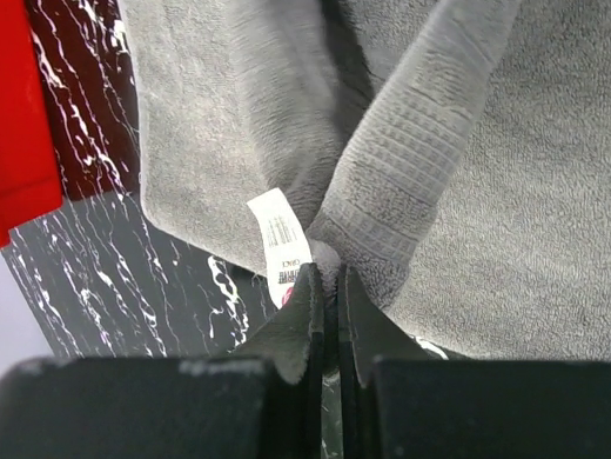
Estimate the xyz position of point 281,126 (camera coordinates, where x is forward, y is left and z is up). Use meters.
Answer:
(0.197, 0.010, 0.044)

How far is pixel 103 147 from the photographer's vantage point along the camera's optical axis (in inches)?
16.65

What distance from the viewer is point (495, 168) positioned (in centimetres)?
20.9

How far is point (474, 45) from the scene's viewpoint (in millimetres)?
144

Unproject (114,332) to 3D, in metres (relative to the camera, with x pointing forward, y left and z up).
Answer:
(0.592, 0.236, -0.127)

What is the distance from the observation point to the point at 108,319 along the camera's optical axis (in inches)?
23.00

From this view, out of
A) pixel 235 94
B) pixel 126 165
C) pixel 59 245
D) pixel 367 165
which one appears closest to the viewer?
pixel 367 165

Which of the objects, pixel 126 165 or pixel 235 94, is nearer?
pixel 235 94

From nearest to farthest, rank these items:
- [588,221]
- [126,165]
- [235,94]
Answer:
[588,221] < [235,94] < [126,165]

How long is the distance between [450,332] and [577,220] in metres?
0.100

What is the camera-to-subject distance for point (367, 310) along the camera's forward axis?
0.338ft

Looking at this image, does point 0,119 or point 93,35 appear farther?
point 0,119

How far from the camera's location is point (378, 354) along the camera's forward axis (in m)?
0.079

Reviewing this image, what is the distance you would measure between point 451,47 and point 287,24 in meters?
0.089

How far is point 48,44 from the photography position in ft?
1.343

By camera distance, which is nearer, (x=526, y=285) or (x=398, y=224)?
(x=398, y=224)

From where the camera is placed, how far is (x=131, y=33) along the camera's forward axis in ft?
1.097

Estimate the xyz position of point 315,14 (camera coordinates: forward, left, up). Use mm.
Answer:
(212, -5, 101)

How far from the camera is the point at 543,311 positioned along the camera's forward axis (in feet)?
0.731

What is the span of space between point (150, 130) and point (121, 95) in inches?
1.69

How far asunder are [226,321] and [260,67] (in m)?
0.267

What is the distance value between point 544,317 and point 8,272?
82.0 cm

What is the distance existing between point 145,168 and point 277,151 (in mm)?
221
